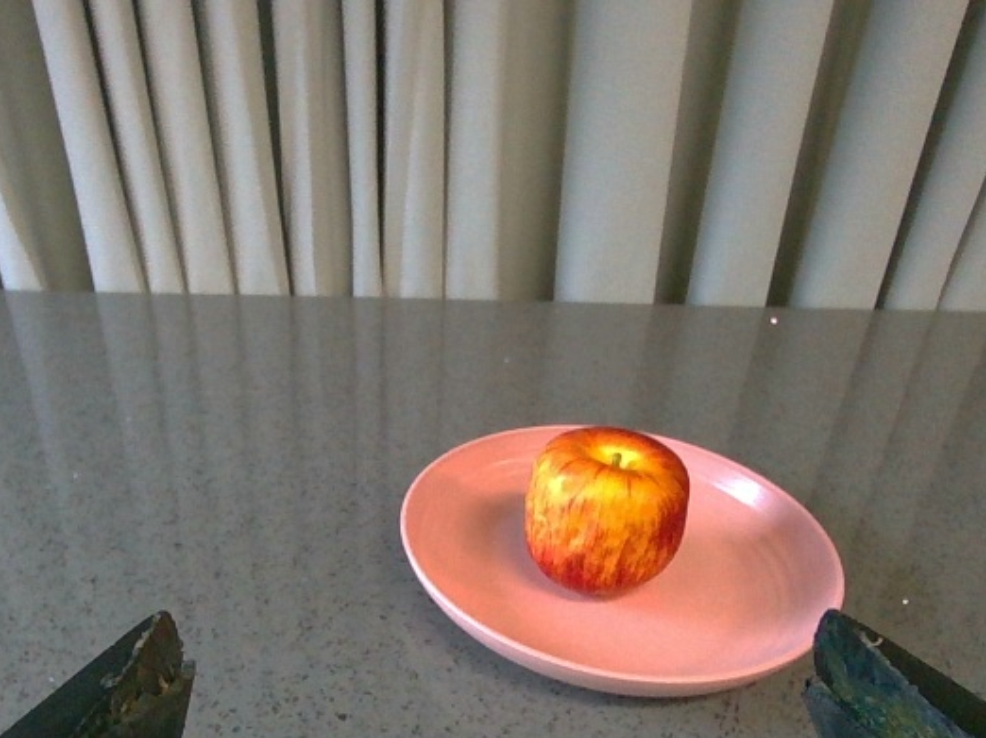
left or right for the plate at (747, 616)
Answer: right
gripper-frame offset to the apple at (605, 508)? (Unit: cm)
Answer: right 6.6 cm, then down 9.5 cm, then forward 17.2 cm
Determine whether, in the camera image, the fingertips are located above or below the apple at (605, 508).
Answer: below
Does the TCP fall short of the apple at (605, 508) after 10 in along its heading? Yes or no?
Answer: no
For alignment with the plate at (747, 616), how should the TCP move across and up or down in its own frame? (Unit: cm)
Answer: right 13.4 cm, then down 15.0 cm
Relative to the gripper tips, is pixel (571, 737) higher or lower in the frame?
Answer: lower
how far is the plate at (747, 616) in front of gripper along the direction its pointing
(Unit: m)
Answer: roughly 0.170 m
